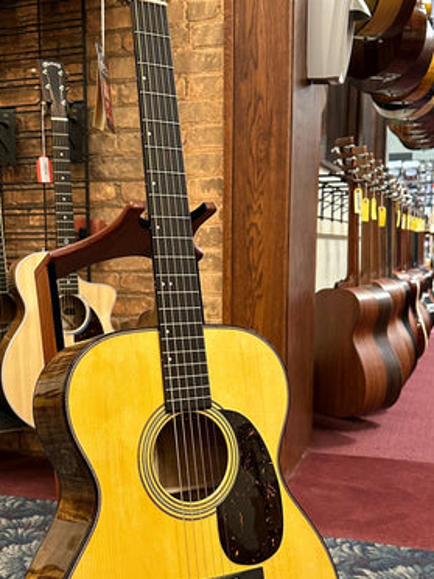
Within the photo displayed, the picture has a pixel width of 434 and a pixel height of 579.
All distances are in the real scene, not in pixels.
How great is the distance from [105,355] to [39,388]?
0.11m

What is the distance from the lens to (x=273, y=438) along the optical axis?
113cm

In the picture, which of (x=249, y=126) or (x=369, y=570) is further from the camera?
(x=249, y=126)

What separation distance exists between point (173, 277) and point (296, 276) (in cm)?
182

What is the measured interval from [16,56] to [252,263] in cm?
126

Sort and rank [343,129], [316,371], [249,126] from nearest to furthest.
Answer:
[249,126] → [316,371] → [343,129]

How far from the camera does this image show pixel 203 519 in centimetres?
102

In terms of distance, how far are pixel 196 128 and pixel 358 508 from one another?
1400mm

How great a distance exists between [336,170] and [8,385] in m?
2.41

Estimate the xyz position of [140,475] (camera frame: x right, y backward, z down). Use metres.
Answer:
(-0.10, -0.99, 0.24)

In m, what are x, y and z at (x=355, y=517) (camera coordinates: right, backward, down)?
(0.44, -2.44, 0.73)

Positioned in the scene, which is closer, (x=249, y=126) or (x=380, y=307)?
(x=249, y=126)

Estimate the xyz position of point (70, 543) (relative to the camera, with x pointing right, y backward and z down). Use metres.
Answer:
(-0.19, -0.95, 0.33)

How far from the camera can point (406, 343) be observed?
13.4 feet

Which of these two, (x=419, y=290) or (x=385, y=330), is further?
(x=419, y=290)

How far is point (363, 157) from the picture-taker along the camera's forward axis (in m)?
3.62

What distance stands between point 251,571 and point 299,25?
7.19 feet

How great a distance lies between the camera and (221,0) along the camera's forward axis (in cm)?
271

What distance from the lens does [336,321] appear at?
3429mm

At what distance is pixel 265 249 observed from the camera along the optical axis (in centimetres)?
269

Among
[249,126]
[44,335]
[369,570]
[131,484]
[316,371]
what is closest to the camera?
[131,484]

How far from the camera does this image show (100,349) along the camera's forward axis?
3.28ft

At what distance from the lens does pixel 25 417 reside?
8.72 ft
